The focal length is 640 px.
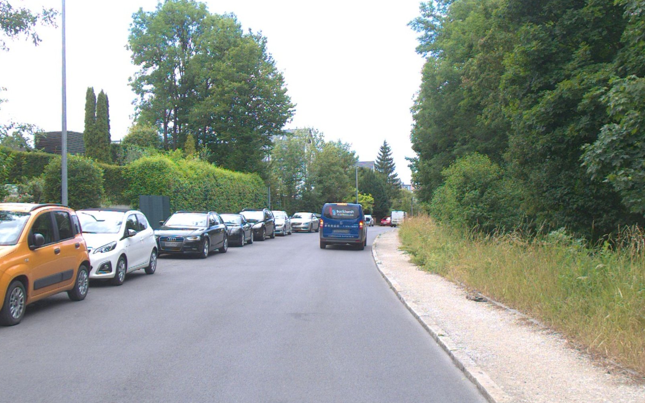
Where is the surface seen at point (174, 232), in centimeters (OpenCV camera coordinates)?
(-454, 92, 1964)

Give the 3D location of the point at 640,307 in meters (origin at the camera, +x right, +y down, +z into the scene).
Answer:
(3.03, 0.97, 6.16)

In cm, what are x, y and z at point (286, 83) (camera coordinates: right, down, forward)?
(-288, -908, 5184)

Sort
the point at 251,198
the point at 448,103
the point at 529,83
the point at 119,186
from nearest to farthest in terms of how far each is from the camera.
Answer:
1. the point at 529,83
2. the point at 119,186
3. the point at 448,103
4. the point at 251,198

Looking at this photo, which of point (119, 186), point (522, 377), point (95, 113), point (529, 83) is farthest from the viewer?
point (95, 113)

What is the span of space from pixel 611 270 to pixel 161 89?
45136 mm

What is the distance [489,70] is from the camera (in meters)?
26.9

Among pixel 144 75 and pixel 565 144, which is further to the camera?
pixel 144 75

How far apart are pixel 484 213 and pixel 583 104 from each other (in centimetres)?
711

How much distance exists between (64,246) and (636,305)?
7.86 m

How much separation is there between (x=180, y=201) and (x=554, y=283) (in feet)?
74.1

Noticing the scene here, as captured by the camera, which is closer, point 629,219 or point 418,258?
point 629,219

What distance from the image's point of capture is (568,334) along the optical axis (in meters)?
7.37

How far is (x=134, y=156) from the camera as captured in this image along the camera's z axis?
34482mm

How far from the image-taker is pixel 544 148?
17294mm

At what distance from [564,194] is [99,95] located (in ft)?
78.8

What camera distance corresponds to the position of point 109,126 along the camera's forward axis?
108ft

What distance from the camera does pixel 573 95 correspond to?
15.6m

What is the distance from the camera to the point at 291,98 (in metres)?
52.4

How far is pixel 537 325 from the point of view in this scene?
322 inches

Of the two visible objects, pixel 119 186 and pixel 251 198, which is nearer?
pixel 119 186

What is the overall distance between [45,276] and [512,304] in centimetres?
690

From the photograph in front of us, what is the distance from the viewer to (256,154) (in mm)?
47833
